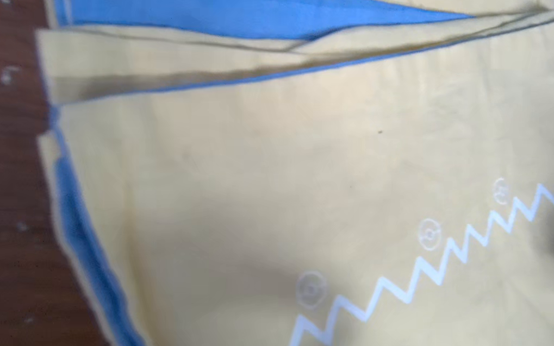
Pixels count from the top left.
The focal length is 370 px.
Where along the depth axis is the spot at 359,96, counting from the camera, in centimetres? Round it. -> ~13 centimetres
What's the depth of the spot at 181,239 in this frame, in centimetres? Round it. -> ~10 centimetres
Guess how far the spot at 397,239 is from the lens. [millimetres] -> ~134 millimetres
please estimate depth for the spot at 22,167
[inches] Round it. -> ~3 inches
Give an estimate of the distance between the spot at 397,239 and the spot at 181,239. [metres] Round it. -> ~0.08 metres
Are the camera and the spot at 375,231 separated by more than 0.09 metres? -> yes
